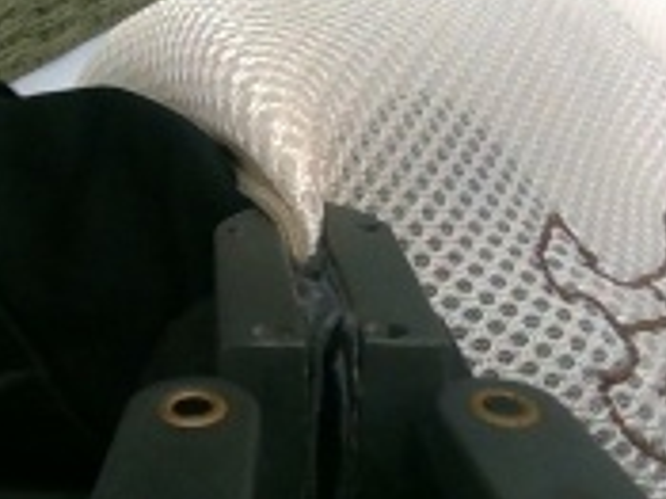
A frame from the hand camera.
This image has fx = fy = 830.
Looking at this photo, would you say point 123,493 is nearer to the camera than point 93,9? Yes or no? yes
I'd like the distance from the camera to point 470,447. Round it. About 3 inches.
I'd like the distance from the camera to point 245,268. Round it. I'd estimate 4 inches.
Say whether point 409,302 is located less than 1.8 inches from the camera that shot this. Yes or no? no
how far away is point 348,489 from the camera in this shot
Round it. 3 inches from the camera.
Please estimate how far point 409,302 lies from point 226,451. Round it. Roughly 1 inch.
